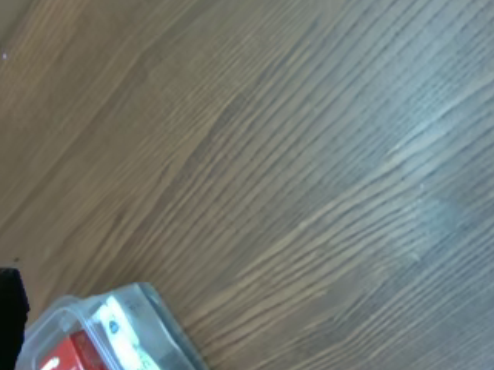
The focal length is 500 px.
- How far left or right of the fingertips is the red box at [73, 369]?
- left by 16.0 cm
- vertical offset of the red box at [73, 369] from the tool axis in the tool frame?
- down by 30.8 cm
